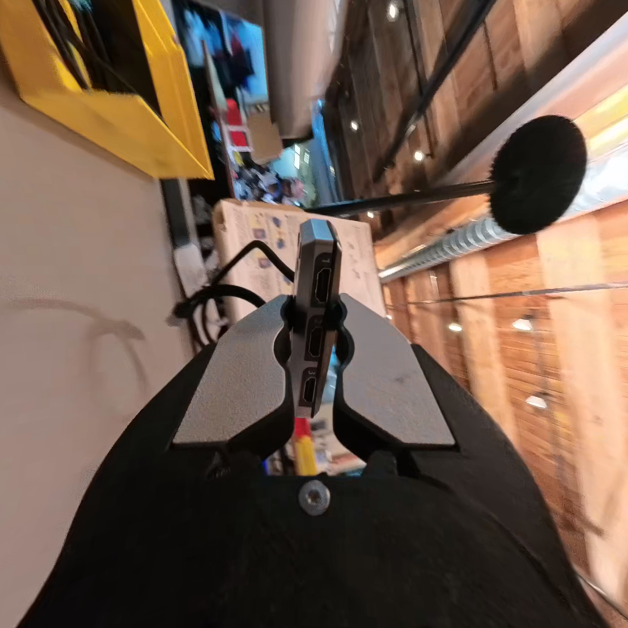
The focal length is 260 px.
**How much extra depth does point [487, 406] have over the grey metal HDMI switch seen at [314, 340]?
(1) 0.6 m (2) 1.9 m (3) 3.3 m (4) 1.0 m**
3

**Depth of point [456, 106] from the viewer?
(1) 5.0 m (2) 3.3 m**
2

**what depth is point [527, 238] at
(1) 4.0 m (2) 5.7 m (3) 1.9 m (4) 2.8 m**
4

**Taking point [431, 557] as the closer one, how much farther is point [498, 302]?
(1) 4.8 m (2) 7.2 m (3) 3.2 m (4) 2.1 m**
3

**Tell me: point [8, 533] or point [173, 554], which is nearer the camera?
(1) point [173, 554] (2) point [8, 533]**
1

